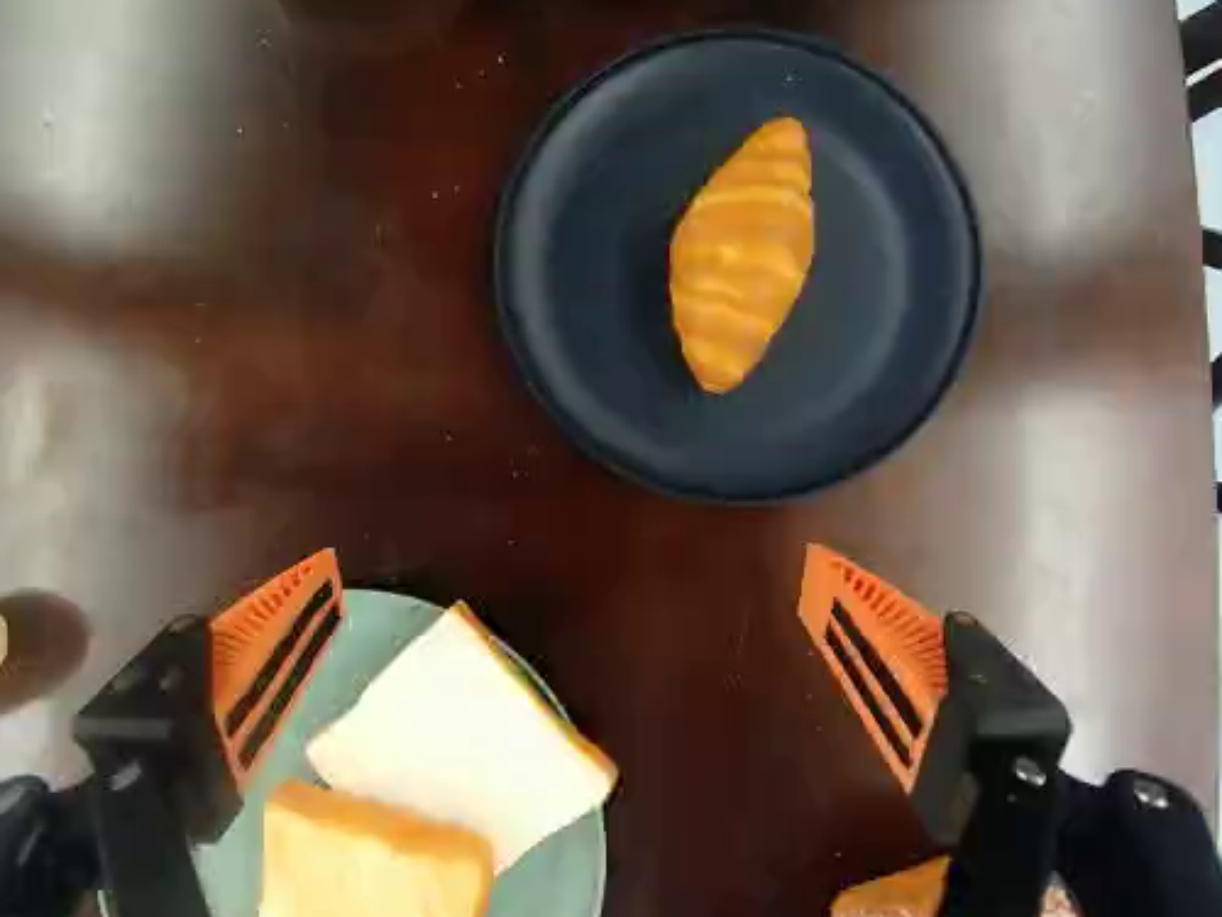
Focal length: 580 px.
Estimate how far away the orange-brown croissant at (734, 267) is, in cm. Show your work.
Real span ≈ 13.1 cm
Endpoints: (687, 362), (803, 130)
Span in pixels = √((803 - 687)² + (362 - 130)²) = 259 px
Depth = focal length · real span / span in pixels = 580 · 13.1 / 259 = 29.3 cm
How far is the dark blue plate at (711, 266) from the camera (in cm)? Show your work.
Real span ≈ 25.6 cm
Endpoints: (497, 266), (978, 266)
Span in pixels = 978 - 497 = 481 px
Depth = focal length · real span / span in pixels = 580 · 25.6 / 481 = 30.9 cm
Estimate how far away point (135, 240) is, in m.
0.331
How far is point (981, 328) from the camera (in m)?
0.318
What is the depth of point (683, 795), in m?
0.306
